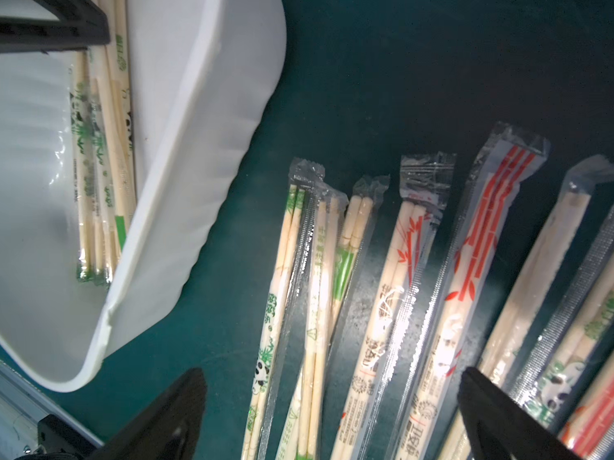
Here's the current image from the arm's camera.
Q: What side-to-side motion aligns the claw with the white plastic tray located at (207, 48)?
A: 4 cm to the left
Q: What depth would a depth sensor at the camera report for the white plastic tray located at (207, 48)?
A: 9 cm
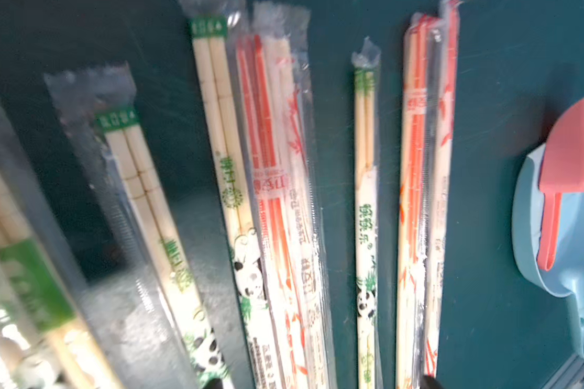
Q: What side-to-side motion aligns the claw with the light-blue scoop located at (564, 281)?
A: 22 cm to the right
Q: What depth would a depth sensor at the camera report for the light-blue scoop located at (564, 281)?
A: 32 cm
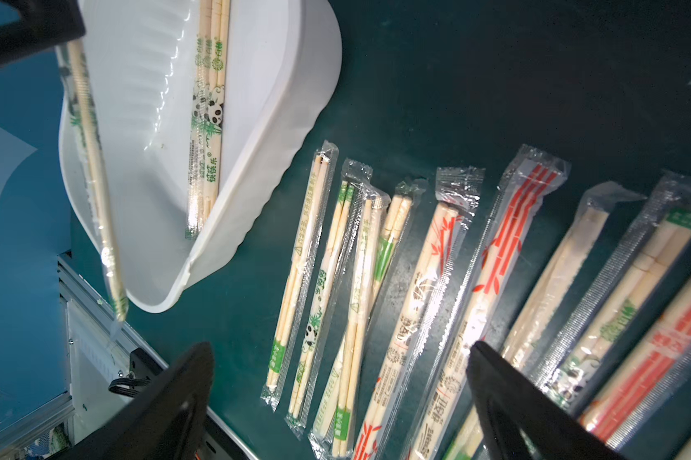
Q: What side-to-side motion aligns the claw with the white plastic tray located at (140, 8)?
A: 14 cm to the left
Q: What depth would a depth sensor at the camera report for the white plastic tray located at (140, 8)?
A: 20 cm
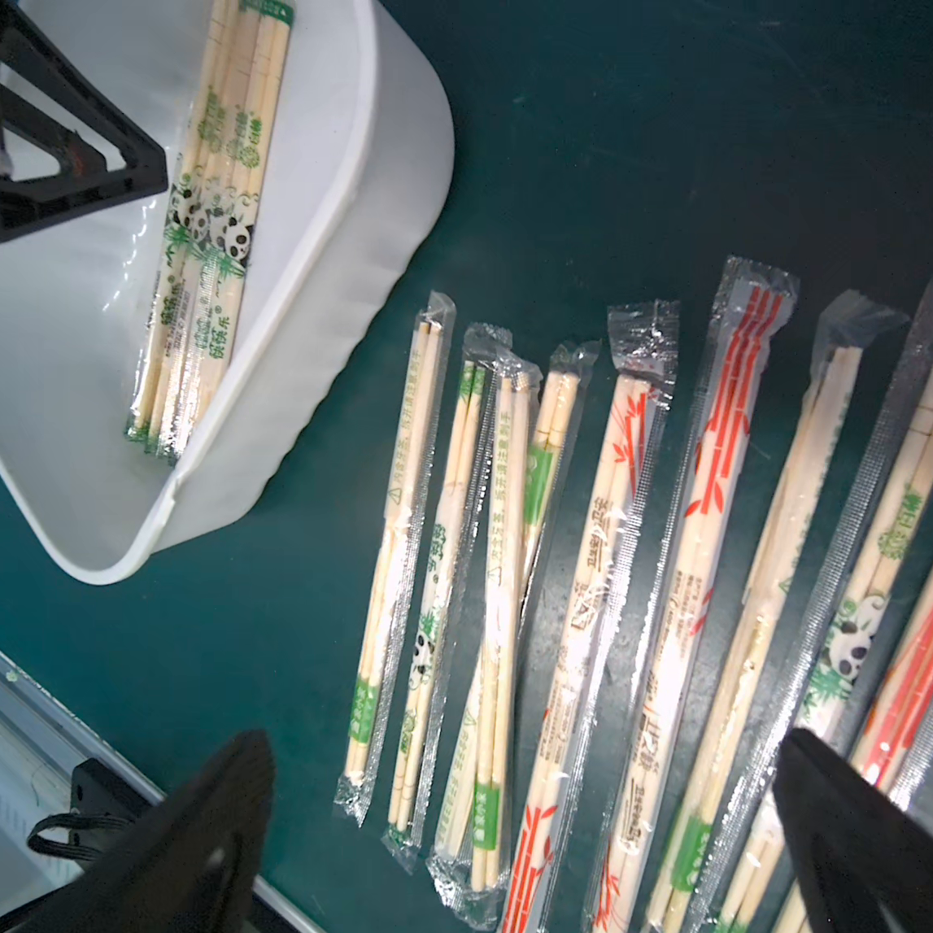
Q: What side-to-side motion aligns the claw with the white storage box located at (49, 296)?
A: 22 cm to the left
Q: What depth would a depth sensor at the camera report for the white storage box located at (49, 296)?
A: 26 cm
